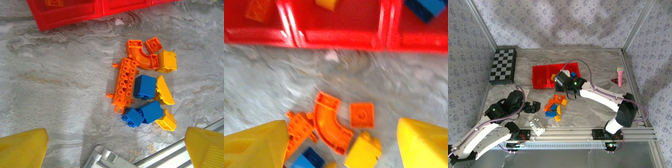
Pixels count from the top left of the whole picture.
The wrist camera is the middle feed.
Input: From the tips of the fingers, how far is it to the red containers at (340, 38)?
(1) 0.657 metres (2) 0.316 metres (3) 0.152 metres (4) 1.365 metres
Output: 3
